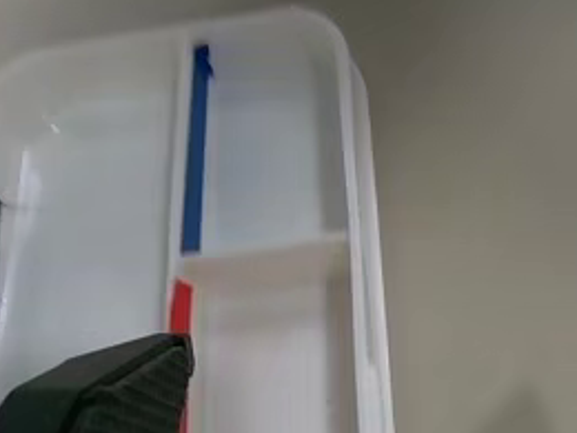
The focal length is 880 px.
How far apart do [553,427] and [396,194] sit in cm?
6.1

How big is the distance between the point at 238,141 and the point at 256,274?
0.038 meters

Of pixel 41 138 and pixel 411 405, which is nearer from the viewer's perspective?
pixel 411 405

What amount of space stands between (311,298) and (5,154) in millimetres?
88

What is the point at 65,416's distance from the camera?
75 mm

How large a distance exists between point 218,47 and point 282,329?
8.0 cm

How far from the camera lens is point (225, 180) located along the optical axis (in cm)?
20.3

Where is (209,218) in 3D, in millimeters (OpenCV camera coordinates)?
(-17, 1, 198)

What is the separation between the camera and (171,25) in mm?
234

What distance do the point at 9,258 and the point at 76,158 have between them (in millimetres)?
29

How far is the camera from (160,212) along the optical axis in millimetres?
205

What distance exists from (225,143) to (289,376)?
0.062 meters

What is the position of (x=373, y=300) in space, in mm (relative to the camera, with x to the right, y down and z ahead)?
(17, 17, 171)

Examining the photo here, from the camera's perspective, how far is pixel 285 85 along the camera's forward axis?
0.212 m

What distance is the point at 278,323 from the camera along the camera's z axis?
0.179 metres

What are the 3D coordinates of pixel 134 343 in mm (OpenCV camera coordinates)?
(-17, 15, 102)

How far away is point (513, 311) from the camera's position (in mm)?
165

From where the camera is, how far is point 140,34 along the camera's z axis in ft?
0.763

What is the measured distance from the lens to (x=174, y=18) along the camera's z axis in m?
0.236
